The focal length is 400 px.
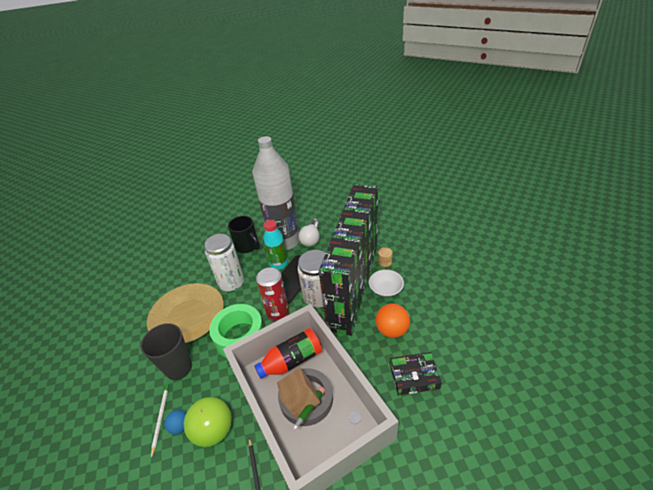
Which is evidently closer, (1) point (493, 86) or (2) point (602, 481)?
(2) point (602, 481)

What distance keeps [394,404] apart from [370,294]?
0.275 m

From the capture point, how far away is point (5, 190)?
4.756 ft

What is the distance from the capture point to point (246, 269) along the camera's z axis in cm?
106.3

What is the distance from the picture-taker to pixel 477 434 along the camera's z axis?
0.718 m

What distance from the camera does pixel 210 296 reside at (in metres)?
0.988

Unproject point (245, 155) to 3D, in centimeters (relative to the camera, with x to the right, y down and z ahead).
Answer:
(-30.2, -33.2, 150.1)

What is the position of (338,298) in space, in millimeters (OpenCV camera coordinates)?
(24, 107, 810)

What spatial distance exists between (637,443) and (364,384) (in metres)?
0.470

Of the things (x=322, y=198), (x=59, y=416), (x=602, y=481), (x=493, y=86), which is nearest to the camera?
(x=602, y=481)

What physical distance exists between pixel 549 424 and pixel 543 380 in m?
0.085

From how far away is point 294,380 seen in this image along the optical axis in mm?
736

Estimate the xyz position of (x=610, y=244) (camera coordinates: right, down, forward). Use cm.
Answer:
(72.5, -0.1, 102.9)

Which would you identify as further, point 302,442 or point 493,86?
point 493,86

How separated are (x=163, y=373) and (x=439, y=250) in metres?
0.718

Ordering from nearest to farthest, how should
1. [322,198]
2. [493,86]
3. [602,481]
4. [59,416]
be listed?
1. [602,481]
2. [59,416]
3. [322,198]
4. [493,86]

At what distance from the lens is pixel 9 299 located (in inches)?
41.39

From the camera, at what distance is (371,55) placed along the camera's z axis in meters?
2.177

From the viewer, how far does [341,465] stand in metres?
0.646

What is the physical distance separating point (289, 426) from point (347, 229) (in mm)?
400

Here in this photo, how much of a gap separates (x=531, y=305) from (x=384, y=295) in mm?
331

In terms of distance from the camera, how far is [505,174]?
1.287 metres
